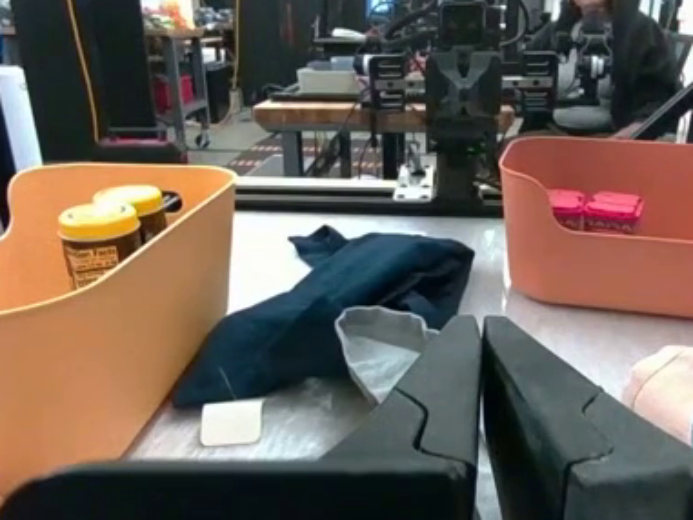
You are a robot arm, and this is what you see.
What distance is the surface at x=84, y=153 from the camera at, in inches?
159.3 in
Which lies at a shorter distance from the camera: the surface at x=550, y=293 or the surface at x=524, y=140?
The surface at x=550, y=293
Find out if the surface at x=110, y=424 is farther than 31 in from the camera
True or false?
False
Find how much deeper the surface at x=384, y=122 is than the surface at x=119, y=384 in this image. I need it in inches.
56.5 in
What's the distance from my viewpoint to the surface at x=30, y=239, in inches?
20.4 in
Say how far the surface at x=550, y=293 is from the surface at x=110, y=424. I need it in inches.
13.8 in
